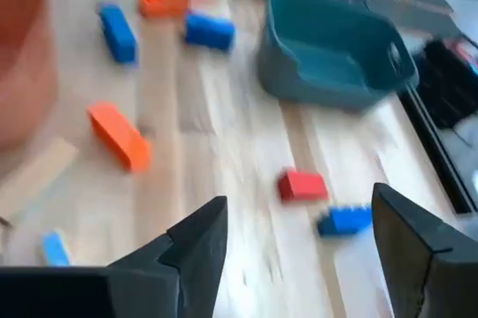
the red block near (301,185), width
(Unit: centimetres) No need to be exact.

3 centimetres

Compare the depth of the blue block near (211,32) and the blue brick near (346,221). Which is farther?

The blue block

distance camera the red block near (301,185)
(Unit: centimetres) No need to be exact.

31 centimetres

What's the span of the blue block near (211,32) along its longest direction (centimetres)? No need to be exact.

6 centimetres

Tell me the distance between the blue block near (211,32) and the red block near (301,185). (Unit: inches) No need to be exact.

9 inches

